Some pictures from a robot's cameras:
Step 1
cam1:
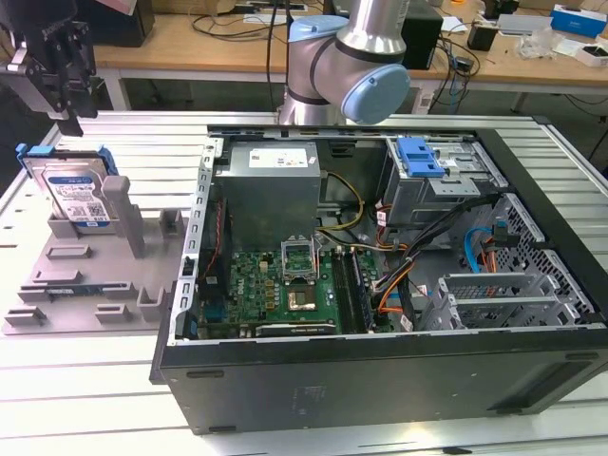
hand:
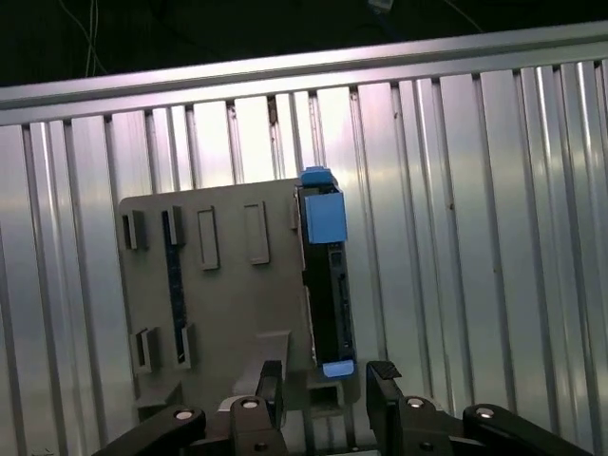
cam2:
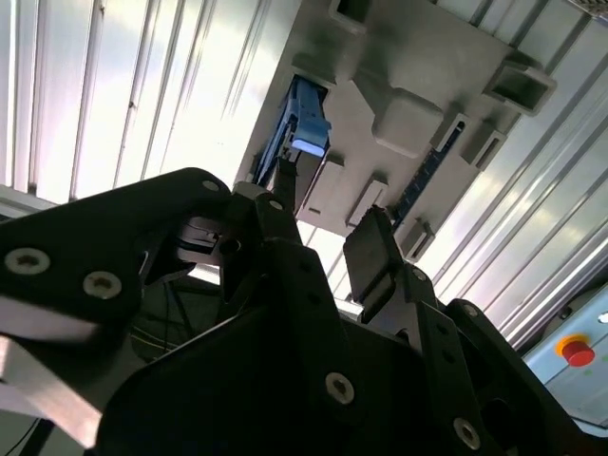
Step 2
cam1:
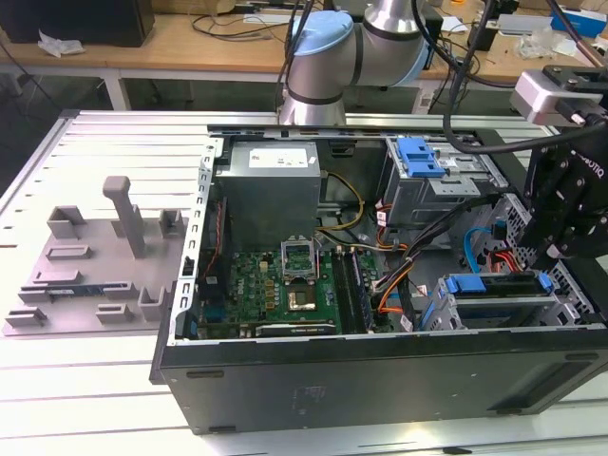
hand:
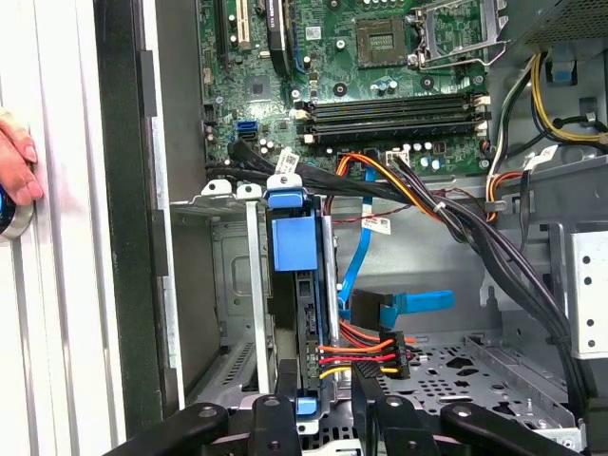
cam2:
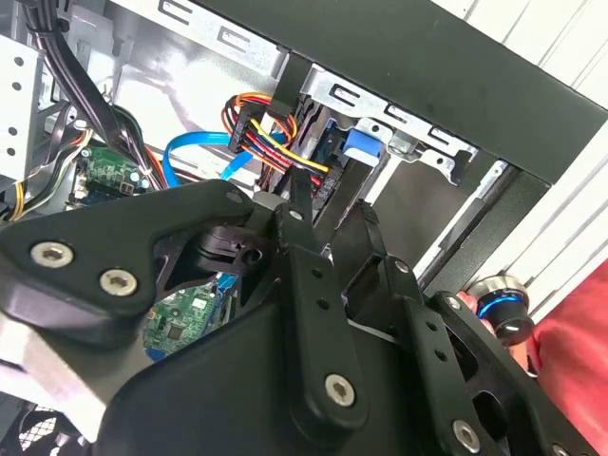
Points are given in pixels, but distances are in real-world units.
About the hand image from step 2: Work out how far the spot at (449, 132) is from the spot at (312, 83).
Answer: 12.4 centimeters
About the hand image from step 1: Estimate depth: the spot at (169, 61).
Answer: 121.2 centimeters
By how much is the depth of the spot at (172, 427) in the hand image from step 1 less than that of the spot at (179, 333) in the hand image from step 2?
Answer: 7.7 centimeters
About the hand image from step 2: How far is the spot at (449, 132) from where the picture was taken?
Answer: 31.8 centimeters
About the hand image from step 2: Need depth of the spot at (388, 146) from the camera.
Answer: 31.7 centimeters
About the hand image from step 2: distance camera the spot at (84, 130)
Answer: 35.4 centimeters
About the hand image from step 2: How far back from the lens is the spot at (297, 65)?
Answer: 31.8 centimeters
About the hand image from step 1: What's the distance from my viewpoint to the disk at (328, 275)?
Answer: 20.7 centimeters
